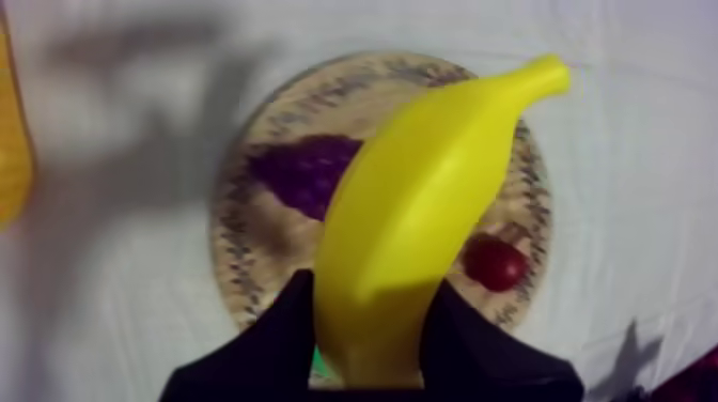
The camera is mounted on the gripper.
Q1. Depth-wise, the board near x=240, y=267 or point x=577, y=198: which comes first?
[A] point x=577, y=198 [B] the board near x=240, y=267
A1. [B] the board near x=240, y=267

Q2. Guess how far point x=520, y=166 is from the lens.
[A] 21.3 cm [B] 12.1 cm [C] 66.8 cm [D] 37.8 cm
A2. [D] 37.8 cm

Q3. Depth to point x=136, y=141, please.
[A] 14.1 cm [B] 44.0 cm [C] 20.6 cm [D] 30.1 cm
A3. [D] 30.1 cm

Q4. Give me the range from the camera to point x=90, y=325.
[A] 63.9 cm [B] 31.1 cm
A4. [B] 31.1 cm

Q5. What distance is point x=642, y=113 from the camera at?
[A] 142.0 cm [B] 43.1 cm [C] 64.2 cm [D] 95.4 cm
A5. [B] 43.1 cm

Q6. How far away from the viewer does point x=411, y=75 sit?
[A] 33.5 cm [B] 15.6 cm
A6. [A] 33.5 cm

